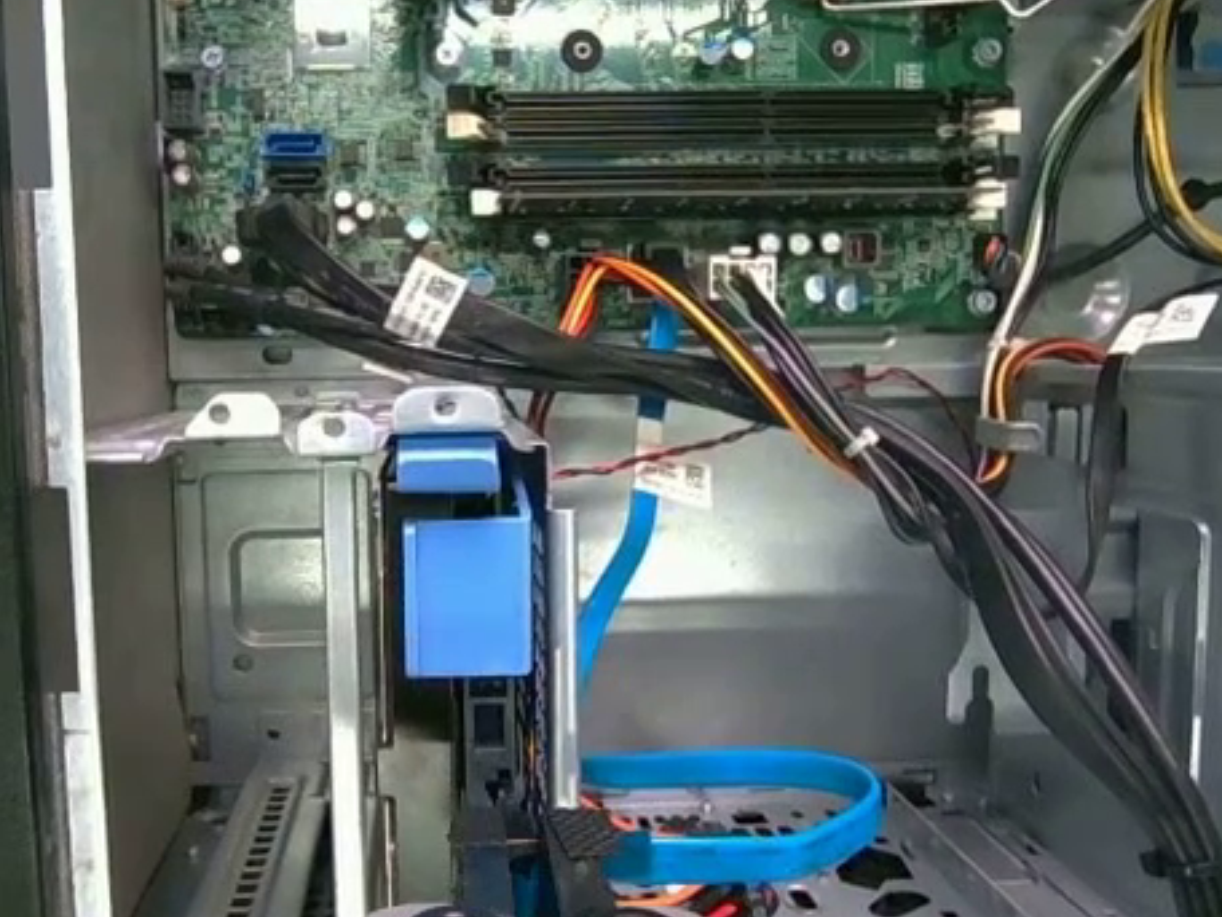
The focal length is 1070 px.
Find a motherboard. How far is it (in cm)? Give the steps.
Pixel: (513, 30)
Edges: (162, 61), (1006, 61)
Size in pixels = 1006 - 162 = 844 px
Real size: about 24.4 cm
Depth = focal length * real size / size in pixels = 1070 * 24.4 / 844 = 30.9 cm
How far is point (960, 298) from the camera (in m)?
0.315
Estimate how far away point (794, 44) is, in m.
0.306
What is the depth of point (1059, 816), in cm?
29.9
